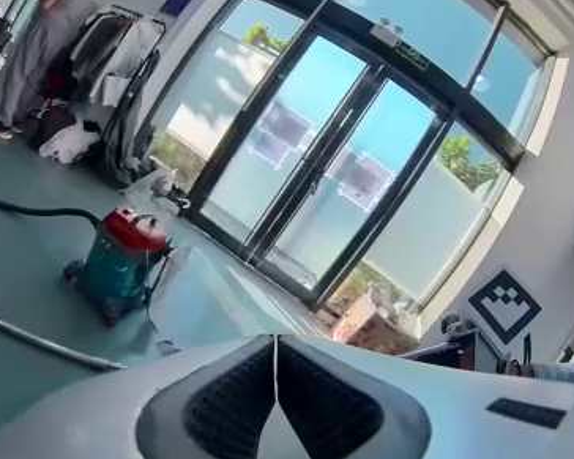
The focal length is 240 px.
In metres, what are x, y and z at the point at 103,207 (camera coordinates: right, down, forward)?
(-1.323, -0.150, 1.436)

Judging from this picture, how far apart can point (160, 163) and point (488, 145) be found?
132.57 inches

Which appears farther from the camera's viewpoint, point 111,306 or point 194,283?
point 194,283

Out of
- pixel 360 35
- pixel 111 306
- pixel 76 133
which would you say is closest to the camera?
pixel 111 306

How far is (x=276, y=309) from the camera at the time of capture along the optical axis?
191.0 cm

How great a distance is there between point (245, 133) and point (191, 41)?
1.126 m

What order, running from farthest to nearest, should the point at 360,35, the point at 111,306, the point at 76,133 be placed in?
the point at 360,35
the point at 76,133
the point at 111,306

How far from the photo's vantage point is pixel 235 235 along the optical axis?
2.282m

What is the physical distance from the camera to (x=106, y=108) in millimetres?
1635

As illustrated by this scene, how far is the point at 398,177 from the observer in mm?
2067

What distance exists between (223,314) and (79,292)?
2.721 ft

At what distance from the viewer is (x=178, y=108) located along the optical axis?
6.899 feet

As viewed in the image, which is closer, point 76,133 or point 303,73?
point 76,133

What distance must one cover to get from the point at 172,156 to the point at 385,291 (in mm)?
2552

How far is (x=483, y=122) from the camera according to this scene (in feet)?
6.111

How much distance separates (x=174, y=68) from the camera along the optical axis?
193.2 centimetres

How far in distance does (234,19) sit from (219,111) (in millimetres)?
1028

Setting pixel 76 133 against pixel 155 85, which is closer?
pixel 76 133

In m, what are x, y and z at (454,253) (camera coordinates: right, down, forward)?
(1.688, 0.249, 2.147)

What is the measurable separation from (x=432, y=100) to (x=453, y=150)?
1.705ft

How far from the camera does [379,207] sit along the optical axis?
6.956 feet

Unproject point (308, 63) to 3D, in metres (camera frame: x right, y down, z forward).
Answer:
(0.218, -1.541, 1.937)

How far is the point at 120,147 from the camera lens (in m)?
1.698
